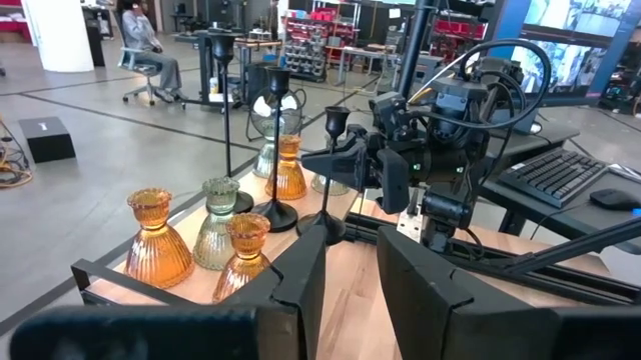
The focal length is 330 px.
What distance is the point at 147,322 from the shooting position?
3.5 cm

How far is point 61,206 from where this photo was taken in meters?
2.111

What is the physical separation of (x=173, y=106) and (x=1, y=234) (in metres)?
2.715

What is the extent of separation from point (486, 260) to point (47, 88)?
5588mm

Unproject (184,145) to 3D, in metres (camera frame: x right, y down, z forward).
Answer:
(-1.361, -0.369, 3.175)

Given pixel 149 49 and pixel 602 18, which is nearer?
pixel 602 18

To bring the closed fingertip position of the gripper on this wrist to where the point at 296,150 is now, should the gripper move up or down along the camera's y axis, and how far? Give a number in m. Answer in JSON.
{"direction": "up", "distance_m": 0.070}

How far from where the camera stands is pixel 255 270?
31.0cm

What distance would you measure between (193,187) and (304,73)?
3698 mm

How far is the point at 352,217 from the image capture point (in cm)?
72.5

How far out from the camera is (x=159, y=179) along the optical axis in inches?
100.64

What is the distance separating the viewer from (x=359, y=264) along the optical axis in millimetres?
613

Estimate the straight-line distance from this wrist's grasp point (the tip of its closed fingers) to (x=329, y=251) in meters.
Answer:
0.544

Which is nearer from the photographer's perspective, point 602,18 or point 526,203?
point 526,203

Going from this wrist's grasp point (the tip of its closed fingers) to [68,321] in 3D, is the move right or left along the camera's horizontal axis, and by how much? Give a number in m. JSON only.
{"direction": "left", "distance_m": 0.038}

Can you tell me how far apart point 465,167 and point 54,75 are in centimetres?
635.3

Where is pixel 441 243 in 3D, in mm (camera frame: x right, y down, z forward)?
(229, 118, 629)

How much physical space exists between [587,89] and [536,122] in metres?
0.168

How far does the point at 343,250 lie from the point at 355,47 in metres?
5.512

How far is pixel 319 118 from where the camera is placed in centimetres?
418.4

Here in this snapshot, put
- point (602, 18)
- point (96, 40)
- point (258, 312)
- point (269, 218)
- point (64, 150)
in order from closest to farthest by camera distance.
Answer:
point (258, 312)
point (269, 218)
point (602, 18)
point (64, 150)
point (96, 40)

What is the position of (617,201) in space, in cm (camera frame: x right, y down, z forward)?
(71.9, 4.5, 78.4)

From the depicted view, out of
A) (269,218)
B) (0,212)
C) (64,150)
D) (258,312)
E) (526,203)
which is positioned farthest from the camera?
(64,150)

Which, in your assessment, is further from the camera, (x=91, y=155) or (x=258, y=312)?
(x=91, y=155)

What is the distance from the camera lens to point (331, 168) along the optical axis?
39.0 centimetres

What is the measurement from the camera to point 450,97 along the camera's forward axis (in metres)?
0.374

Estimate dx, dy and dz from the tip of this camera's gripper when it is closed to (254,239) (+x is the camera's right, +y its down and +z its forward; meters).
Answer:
(-0.072, 0.032, 0.185)
